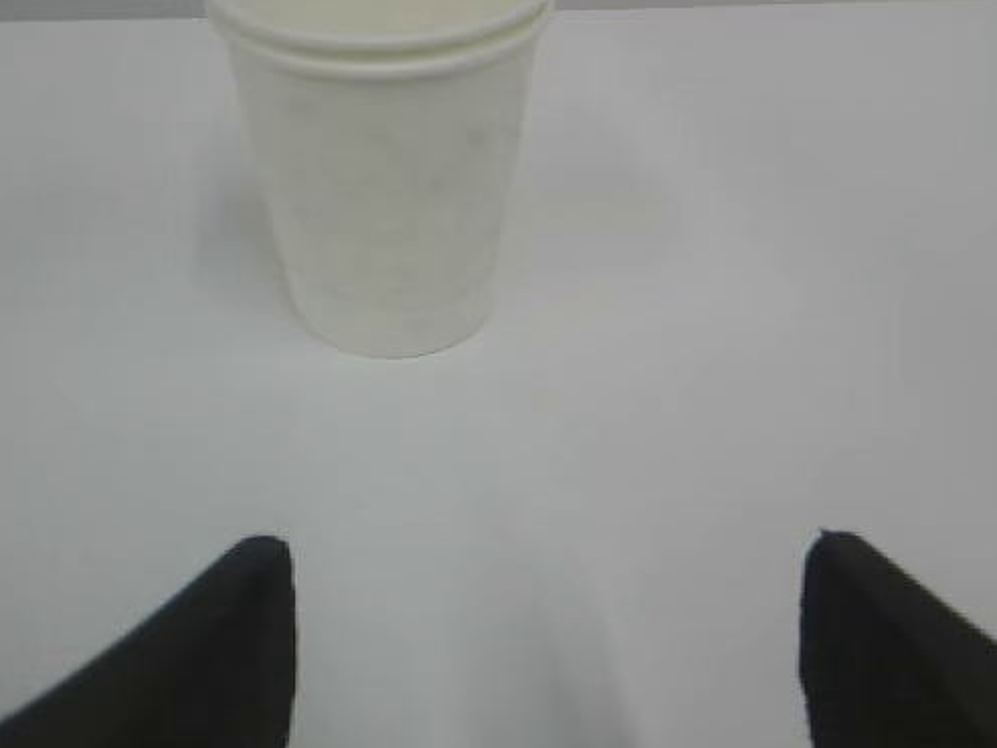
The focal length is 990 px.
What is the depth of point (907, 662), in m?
0.089
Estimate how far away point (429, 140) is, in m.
0.205
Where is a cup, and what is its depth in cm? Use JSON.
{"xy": [387, 130], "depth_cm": 20.1}
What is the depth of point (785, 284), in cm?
28.8
